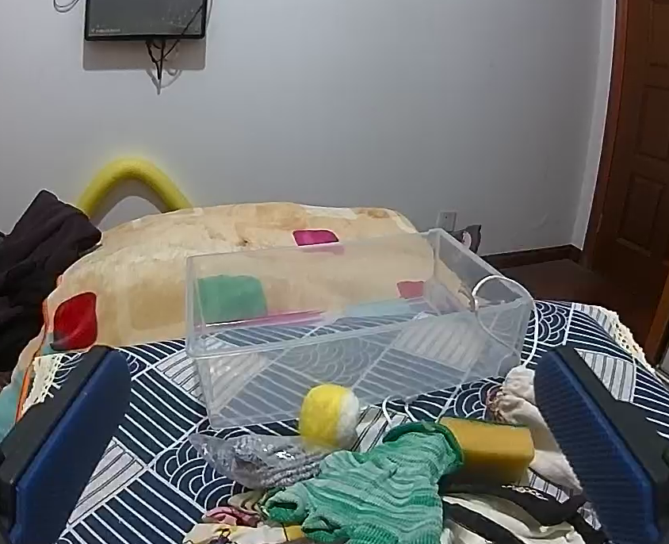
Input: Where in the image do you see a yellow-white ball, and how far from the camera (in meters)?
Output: x=330, y=414, 0.30 meters
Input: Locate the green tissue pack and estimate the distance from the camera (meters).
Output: No green tissue pack in view, so I can't say.
